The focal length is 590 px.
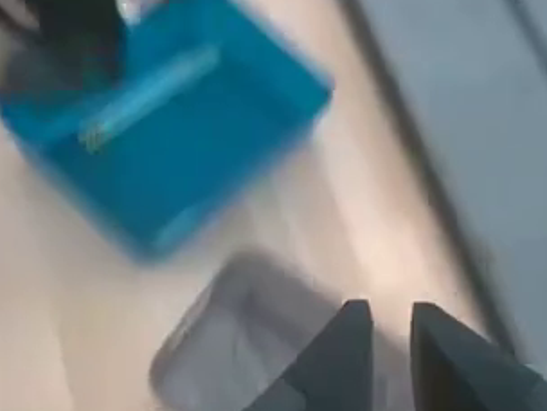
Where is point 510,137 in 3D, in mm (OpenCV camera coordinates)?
(771, -221, 1830)

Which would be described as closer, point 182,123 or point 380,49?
point 182,123

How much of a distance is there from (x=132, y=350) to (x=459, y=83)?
1666 millimetres

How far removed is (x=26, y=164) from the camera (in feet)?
1.837

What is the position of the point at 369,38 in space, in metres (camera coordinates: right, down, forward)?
(0.117, -0.199, 0.700)

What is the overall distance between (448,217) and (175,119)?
0.992ft

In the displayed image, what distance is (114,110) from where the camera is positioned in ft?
1.961

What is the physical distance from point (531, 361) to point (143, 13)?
1.660 feet

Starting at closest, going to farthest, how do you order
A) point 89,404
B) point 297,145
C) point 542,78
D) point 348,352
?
1. point 348,352
2. point 89,404
3. point 297,145
4. point 542,78

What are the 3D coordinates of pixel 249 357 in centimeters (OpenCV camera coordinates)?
(-2.0, 13.5, 51.2)

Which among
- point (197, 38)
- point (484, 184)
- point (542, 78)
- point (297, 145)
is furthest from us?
point (542, 78)

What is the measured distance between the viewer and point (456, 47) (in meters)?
1.968

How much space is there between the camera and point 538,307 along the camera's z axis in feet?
5.164

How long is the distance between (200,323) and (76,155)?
19.9 cm

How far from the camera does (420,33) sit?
1.964m

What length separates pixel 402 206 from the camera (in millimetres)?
613

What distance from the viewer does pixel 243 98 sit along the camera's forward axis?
637mm

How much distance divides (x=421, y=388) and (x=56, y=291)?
471mm

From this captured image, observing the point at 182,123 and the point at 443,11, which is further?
the point at 443,11

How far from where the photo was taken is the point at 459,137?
1793mm

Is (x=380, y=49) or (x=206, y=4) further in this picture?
(x=380, y=49)

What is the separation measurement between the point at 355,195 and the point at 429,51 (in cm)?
148.6

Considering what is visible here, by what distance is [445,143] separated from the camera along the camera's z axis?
1.775 m
